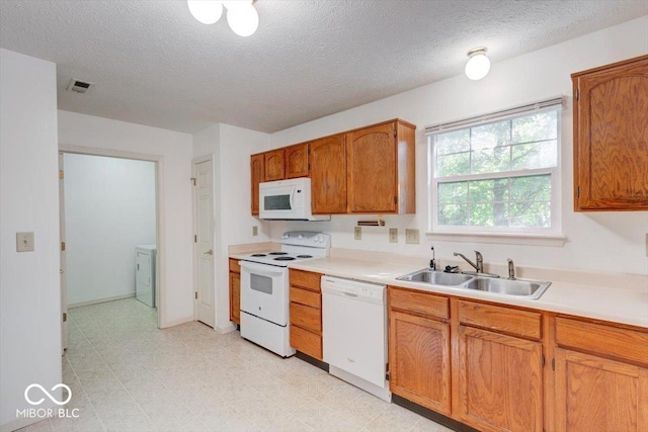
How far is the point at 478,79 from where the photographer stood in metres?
2.11

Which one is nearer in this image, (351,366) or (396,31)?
(396,31)

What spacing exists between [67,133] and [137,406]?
8.76ft

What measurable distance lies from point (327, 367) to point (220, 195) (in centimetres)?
215

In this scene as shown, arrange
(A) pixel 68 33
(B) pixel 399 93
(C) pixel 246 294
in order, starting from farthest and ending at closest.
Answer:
(C) pixel 246 294
(B) pixel 399 93
(A) pixel 68 33

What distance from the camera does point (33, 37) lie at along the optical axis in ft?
6.15

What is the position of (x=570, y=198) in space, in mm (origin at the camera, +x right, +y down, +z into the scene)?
(1551, -108, 1978)

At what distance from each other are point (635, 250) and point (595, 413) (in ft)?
3.04

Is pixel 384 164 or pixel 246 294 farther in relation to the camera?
pixel 246 294

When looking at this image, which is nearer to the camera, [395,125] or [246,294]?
[395,125]

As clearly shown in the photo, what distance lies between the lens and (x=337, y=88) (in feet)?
8.77

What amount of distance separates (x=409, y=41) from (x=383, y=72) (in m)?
0.43

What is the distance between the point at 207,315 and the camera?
3.85 metres

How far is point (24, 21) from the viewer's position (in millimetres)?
1718

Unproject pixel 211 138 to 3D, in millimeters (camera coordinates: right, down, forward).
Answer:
(-1344, -928, 3742)

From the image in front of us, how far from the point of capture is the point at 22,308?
2.04 m

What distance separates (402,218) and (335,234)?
822mm

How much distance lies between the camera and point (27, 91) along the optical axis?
6.82 ft

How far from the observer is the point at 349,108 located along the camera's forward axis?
3.18 meters

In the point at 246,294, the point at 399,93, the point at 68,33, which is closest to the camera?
the point at 68,33

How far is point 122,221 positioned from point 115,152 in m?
1.99

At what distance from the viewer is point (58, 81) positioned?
2.46 m

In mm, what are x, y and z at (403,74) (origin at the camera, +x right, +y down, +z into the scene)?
(611, -1090, 2416)
